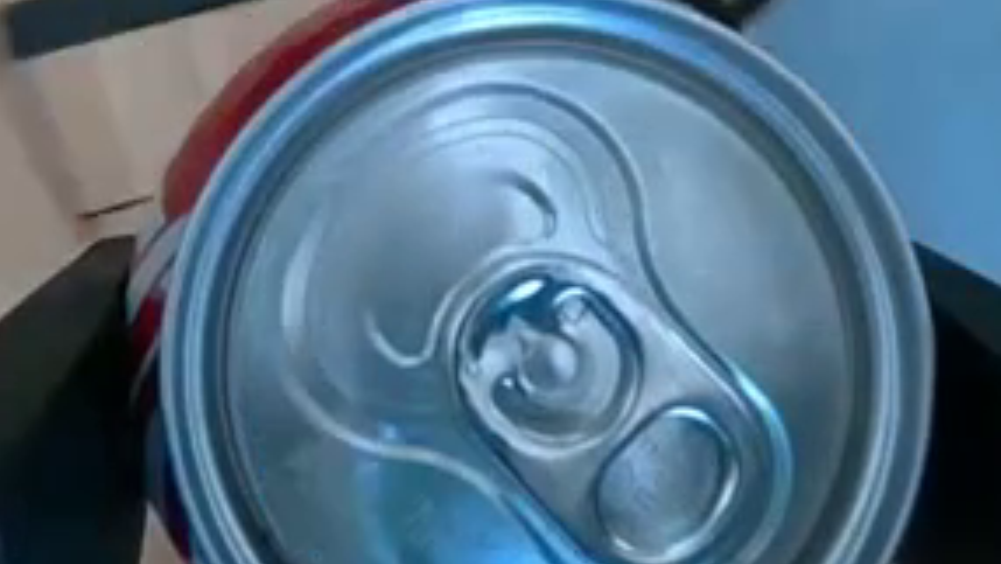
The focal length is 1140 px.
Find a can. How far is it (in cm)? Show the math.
Position in the image: (530, 310)
Edge pixels: (138, 352), (929, 352)
Span in the image = 929 − 138 = 791 px
Physical span ≈ 5.8 cm
Distance from the camera = focal length × physical span ÷ span in the image = 1140 × 5.8 ÷ 791 = 8.4 cm
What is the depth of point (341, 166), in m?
0.083
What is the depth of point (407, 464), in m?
0.082
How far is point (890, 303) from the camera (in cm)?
8.3
